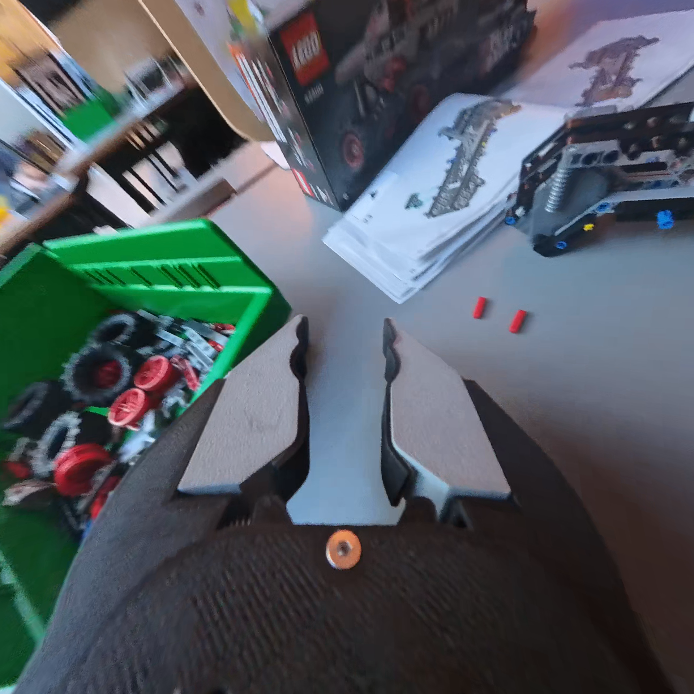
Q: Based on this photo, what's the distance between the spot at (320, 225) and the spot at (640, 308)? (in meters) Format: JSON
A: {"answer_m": 0.268}
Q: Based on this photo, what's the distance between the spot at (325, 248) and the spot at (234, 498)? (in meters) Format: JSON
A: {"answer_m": 0.261}
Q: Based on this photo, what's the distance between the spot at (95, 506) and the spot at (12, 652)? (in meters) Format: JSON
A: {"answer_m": 0.099}
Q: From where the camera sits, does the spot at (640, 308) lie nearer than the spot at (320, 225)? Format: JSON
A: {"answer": true}
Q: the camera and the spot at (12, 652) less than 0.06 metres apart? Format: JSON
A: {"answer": false}
